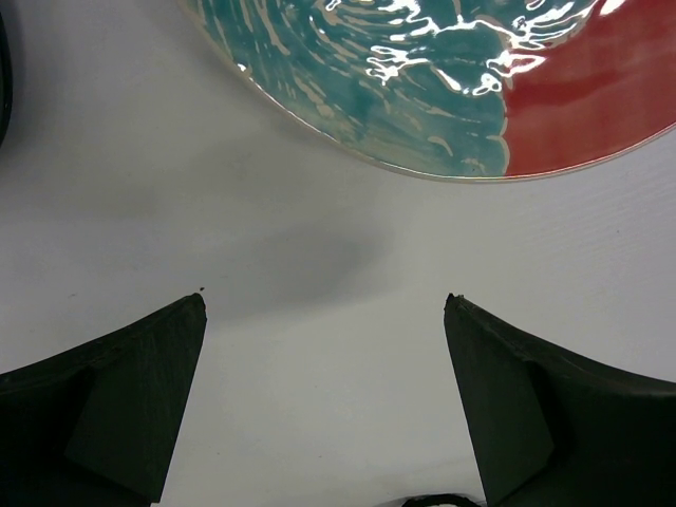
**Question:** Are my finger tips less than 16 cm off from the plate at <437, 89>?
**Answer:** Yep

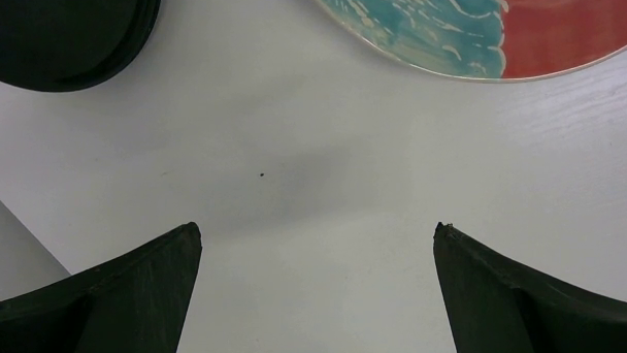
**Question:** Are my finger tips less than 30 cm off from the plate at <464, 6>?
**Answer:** Yep

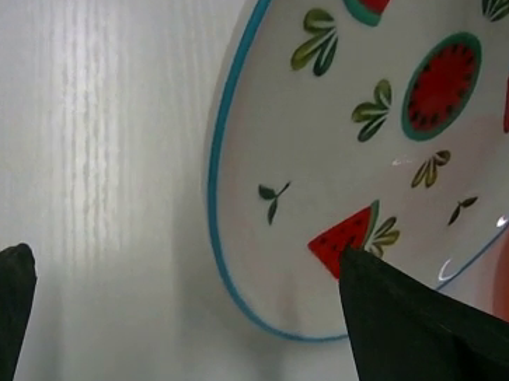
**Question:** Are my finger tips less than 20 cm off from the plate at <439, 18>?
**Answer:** Yep

